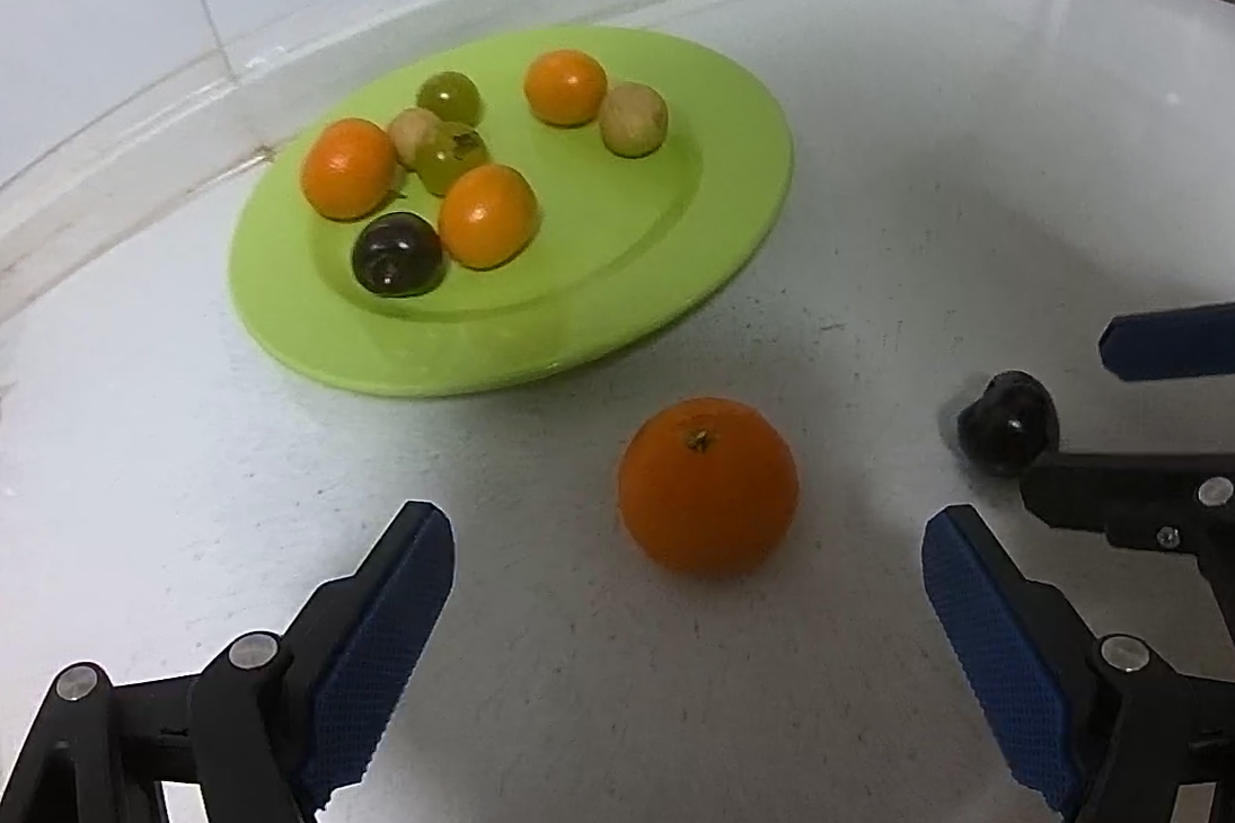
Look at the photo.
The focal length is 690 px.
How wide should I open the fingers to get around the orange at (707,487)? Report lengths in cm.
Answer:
approximately 3.9 centimetres
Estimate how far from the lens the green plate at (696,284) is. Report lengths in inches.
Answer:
approximately 7.7 inches
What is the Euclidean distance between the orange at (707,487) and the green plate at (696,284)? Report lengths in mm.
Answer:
approximately 72 millimetres
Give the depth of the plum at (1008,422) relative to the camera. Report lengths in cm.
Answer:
approximately 15.5 centimetres
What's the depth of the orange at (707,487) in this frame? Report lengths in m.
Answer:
approximately 0.139 metres
